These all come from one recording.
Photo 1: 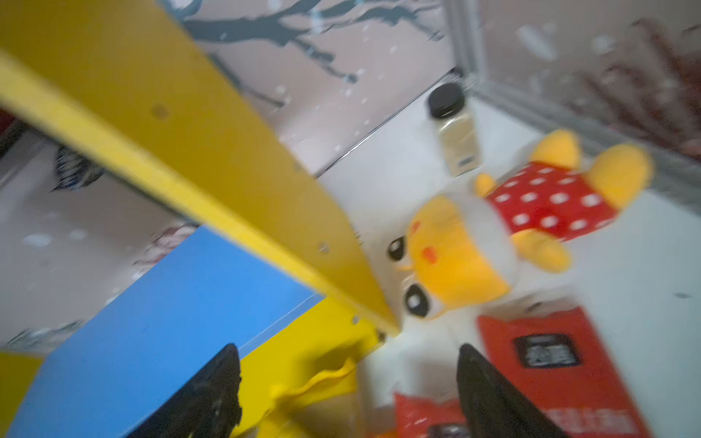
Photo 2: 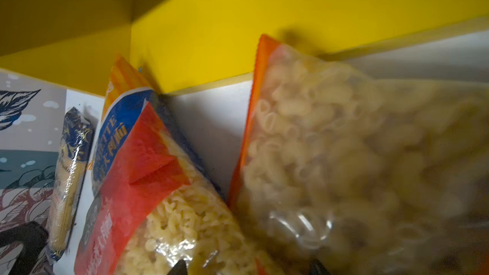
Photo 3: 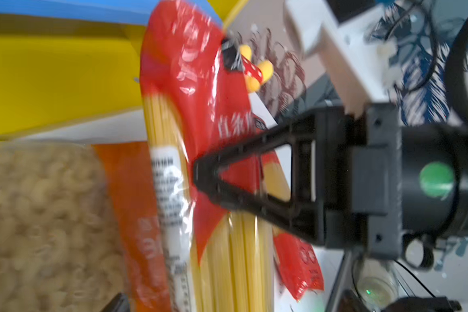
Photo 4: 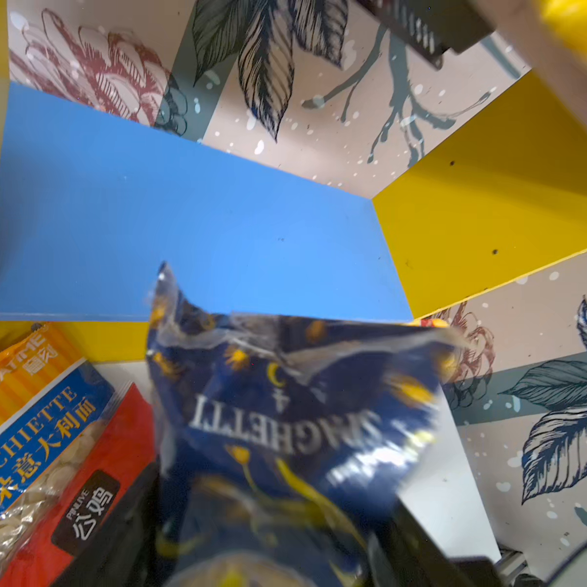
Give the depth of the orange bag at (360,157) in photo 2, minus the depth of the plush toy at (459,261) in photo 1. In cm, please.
-11.8 centimetres
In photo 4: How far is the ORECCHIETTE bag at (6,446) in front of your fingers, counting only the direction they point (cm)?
~12.3 centimetres
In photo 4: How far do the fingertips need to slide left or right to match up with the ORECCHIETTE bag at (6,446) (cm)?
Left: 19.7 centimetres
